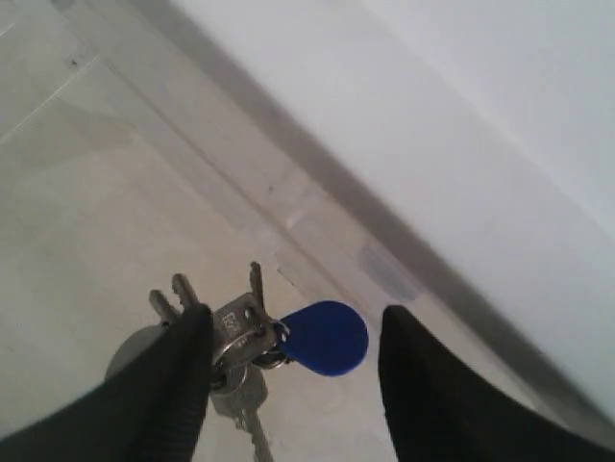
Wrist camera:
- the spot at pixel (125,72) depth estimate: 28.9 cm.
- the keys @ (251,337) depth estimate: 17.5 cm.
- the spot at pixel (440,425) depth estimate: 7.5 cm.
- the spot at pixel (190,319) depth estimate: 10.4 cm.
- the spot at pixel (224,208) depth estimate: 28.2 cm.
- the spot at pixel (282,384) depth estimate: 27.1 cm.
